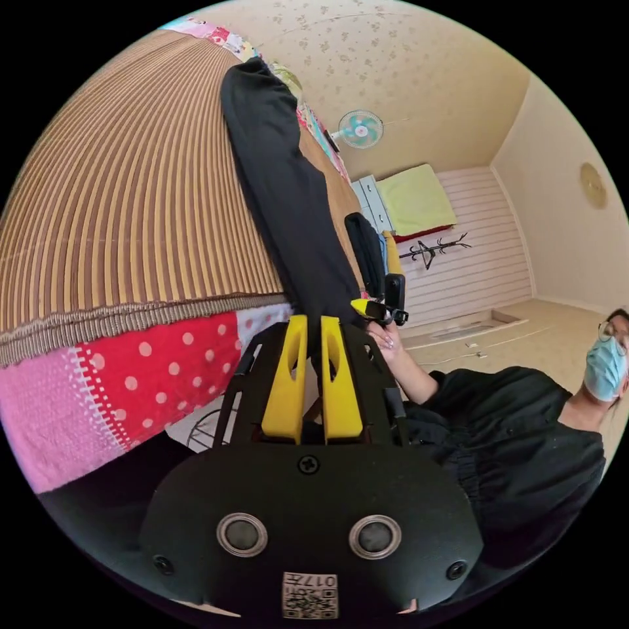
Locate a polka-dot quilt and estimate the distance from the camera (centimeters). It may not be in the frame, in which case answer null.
x=157, y=373, 9.4cm
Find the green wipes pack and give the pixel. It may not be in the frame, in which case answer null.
null
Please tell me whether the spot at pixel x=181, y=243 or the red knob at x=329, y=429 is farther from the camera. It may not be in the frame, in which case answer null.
null
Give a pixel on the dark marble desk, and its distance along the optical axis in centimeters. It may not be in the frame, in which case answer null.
null
